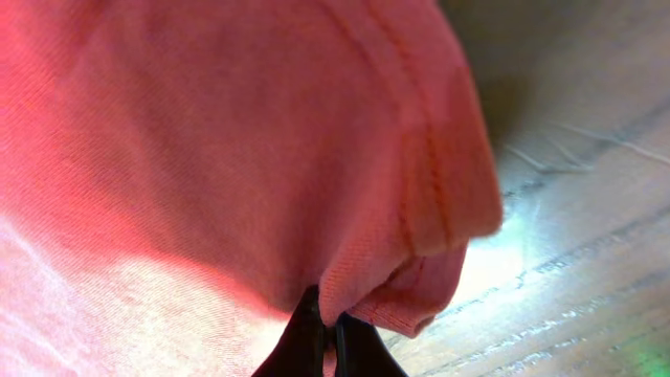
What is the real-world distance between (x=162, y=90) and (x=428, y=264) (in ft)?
0.236

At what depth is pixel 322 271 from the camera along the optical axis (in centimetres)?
8.6

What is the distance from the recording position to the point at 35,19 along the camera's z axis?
0.223 feet

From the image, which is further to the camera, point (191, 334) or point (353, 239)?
point (191, 334)

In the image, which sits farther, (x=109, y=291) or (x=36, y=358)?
(x=36, y=358)

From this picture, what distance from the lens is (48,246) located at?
97mm

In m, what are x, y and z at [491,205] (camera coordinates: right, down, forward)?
(0.034, 0.004, 0.073)

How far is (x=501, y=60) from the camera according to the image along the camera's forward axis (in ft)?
0.201

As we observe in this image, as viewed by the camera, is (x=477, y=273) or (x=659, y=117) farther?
(x=477, y=273)

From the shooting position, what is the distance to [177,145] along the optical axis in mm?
78

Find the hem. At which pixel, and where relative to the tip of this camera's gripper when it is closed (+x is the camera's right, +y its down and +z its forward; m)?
(420, 199), offset (0.019, -0.032, -0.022)

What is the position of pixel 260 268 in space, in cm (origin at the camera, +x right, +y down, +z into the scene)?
(-1.9, 2.2, 9.1)

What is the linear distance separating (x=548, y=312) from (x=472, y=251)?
0.028m

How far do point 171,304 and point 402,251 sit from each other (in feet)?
0.243

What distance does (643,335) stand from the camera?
0.282ft

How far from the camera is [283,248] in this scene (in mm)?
87

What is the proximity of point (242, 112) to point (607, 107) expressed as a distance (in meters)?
0.071

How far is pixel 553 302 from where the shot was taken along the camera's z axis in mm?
85
